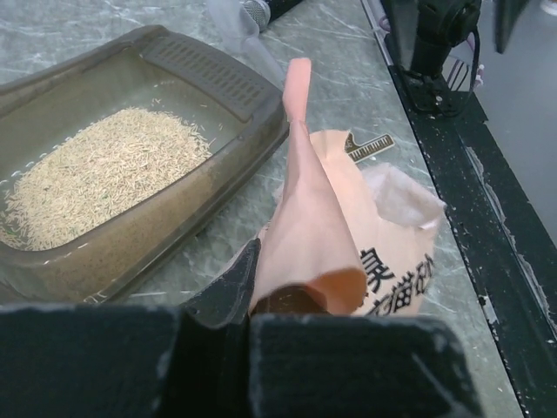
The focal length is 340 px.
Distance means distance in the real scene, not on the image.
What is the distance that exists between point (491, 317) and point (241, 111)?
13.77 inches

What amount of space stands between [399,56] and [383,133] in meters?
0.185

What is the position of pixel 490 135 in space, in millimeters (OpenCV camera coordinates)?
(312, -111, 494)

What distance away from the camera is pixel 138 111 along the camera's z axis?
0.470 m

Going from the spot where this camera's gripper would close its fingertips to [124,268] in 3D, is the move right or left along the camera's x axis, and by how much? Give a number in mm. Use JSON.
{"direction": "left", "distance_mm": 123}

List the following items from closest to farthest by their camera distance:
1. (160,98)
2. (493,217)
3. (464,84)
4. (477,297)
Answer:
(477,297) → (493,217) → (160,98) → (464,84)

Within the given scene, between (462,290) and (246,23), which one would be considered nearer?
(462,290)

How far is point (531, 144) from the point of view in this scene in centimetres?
49.1

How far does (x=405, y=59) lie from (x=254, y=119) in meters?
0.157

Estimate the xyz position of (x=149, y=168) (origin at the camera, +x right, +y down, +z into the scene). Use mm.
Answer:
(-147, -49, 389)

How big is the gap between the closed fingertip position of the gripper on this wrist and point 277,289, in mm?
58

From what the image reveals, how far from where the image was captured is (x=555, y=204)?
436mm

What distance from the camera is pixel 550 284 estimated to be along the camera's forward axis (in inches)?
14.74

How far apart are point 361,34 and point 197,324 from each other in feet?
2.256

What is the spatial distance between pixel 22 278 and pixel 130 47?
0.308m

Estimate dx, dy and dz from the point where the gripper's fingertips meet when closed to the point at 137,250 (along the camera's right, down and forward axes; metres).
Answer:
(-0.113, 0.015, 0.139)

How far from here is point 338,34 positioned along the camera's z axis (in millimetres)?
612

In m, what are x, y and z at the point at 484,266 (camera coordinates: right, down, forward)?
(0.236, 0.062, 0.385)

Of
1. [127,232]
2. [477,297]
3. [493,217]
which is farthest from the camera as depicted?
[493,217]

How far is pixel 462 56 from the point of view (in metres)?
0.599

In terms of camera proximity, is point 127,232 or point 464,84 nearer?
point 127,232

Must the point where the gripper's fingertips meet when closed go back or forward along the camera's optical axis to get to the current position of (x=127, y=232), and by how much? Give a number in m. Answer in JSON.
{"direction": "forward", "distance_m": 0.125}

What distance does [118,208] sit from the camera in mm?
368

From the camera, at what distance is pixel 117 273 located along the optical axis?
0.925ft

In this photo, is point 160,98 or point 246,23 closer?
point 160,98

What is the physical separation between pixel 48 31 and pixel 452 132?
66.7 centimetres

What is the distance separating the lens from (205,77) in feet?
1.353
